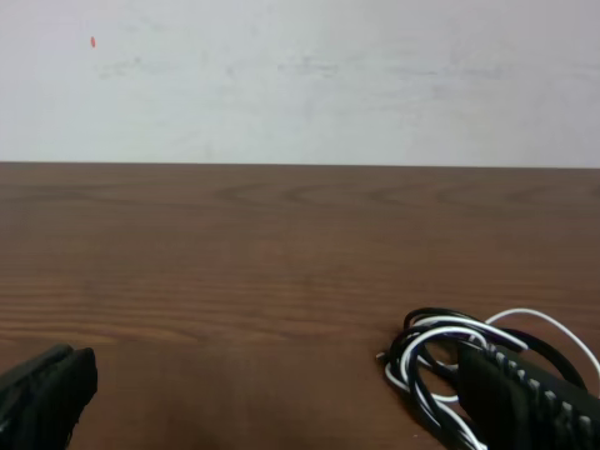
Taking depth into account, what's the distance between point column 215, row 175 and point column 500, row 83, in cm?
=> 42.3 cm
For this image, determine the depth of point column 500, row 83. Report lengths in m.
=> 0.585 m
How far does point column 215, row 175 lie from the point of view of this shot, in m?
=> 0.563 m
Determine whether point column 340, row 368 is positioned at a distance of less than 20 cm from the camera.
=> no
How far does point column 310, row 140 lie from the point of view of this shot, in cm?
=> 59.5 cm
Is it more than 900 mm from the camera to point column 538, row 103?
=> no
